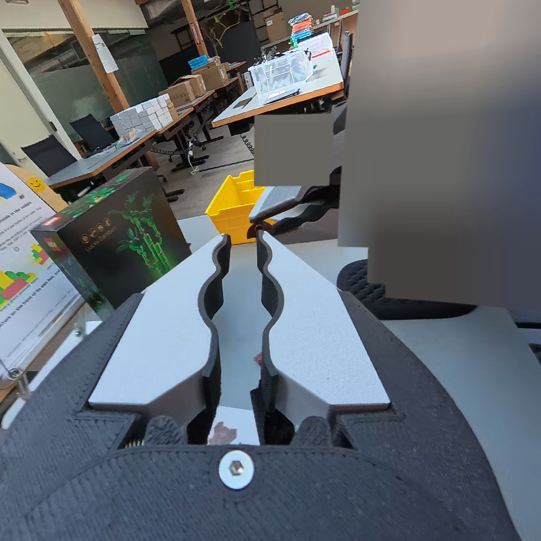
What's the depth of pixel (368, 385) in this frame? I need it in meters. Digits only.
0.070
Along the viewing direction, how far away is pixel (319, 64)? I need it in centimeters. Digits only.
231.6
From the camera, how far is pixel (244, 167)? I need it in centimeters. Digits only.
366.5
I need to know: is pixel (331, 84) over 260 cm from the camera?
No.
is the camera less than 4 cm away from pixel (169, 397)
No.
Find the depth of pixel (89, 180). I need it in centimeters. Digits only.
221.8
